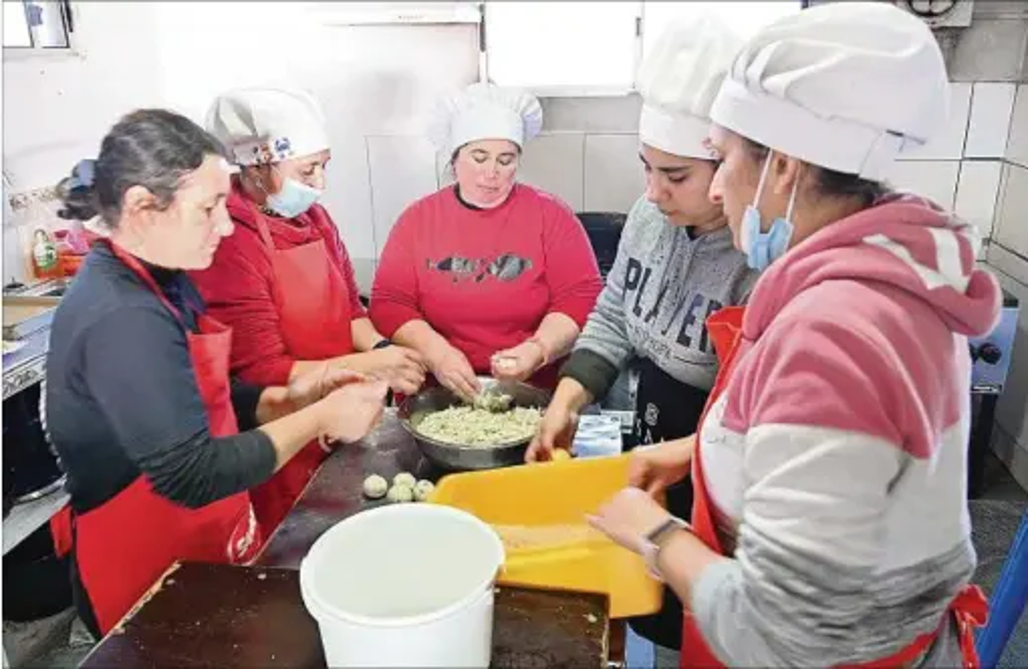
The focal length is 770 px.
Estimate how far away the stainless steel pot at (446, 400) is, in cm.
143.7
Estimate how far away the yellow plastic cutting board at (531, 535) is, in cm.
132.4
